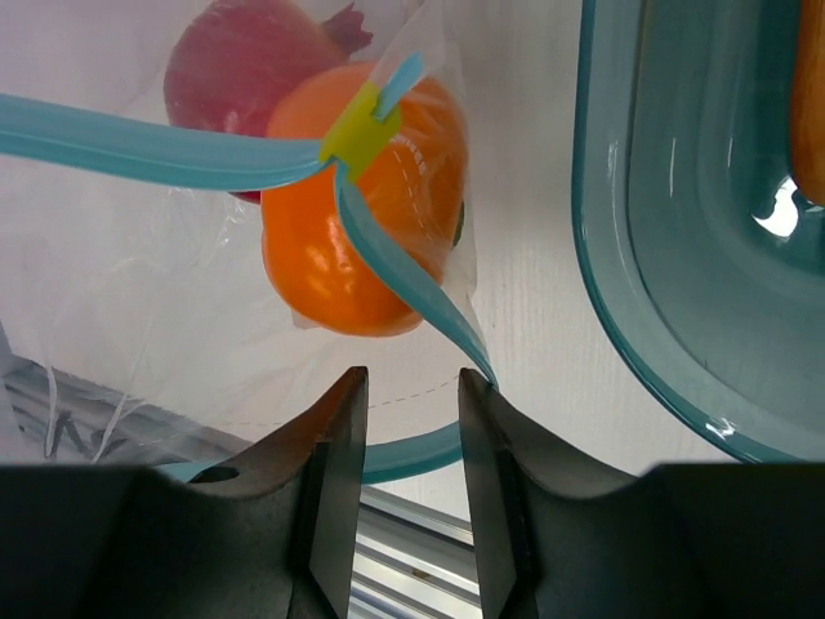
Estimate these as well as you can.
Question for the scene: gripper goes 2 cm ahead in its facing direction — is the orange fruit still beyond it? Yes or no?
Yes

